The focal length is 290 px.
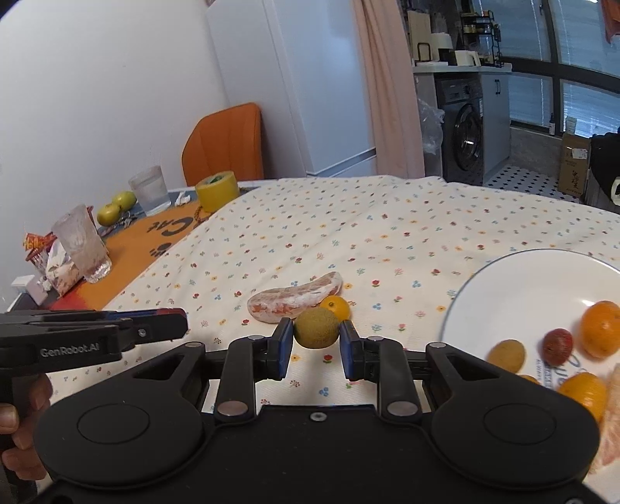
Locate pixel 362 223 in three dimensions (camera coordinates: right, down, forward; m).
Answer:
(0.052, -0.039, 0.335)

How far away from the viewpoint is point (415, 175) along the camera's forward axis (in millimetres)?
1199

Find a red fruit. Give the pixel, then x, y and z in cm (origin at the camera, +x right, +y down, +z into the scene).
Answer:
(557, 341), at (15.6, 5.6, 13.5)

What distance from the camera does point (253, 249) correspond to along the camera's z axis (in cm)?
35.3

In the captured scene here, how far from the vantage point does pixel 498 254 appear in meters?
0.25

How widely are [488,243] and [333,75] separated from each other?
0.88 meters

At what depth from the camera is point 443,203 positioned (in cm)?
34.1

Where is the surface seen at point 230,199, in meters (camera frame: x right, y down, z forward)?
(-0.159, -0.103, 0.500)

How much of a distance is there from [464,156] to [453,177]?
0.17m

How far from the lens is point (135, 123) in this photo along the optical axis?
3.140 ft

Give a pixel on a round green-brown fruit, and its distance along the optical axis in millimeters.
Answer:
(317,328), 134 millimeters

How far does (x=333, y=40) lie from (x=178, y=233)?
85.7 centimetres

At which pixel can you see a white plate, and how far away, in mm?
[523,279], 184 mm

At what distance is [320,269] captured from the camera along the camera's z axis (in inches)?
11.59

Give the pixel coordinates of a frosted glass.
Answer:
(82, 248)

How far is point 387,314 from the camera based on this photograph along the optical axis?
0.23 m

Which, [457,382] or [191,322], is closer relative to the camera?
[457,382]

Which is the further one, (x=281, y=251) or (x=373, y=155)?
(x=373, y=155)

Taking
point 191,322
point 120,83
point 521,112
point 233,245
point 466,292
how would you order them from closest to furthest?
1. point 466,292
2. point 191,322
3. point 233,245
4. point 120,83
5. point 521,112

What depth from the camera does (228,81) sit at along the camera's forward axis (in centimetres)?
106.1

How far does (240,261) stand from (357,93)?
0.92 m
